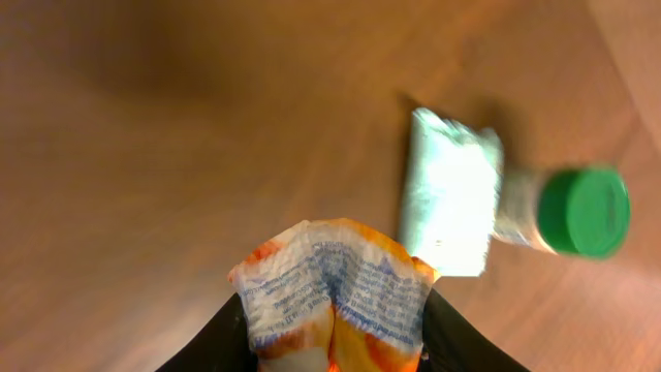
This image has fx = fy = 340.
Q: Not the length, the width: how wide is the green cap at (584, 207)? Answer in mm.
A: 68
